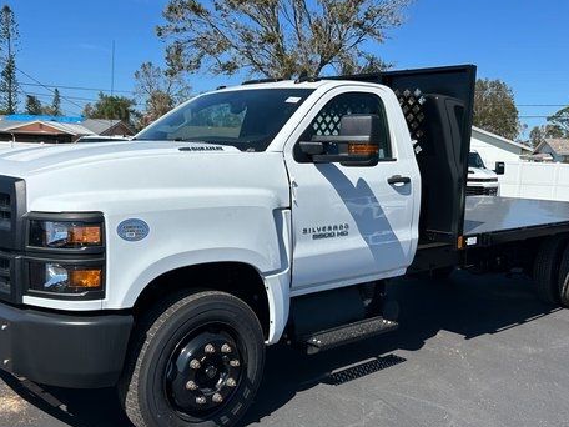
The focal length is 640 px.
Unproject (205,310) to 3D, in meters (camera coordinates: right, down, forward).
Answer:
(-0.45, 0.56, 3.66)

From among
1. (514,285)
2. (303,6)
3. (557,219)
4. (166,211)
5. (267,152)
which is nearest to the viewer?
(166,211)

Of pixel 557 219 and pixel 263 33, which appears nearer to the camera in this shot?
pixel 557 219

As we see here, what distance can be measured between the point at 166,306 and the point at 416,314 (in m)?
4.08

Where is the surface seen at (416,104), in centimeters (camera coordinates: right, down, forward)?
(113, -94, 549)

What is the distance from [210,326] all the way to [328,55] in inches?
988

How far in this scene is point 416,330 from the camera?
6406mm

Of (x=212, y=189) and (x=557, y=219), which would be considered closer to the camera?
(x=212, y=189)

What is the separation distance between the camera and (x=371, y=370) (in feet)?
16.9

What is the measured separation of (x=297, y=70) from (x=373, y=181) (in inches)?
923

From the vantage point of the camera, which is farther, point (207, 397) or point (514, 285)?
point (514, 285)

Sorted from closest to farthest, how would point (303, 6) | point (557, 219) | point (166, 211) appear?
point (166, 211)
point (557, 219)
point (303, 6)

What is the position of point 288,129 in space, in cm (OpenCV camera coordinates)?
(3, -56, 424)

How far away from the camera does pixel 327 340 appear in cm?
441

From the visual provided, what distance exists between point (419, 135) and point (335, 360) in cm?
206

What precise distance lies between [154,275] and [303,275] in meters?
1.21

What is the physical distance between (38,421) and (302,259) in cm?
196

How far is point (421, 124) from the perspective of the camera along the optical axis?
546 centimetres

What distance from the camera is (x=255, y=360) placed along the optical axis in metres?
3.97

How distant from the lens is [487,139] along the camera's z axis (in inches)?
1803

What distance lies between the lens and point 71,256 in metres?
3.18

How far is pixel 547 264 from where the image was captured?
7.30m

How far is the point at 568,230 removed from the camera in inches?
270
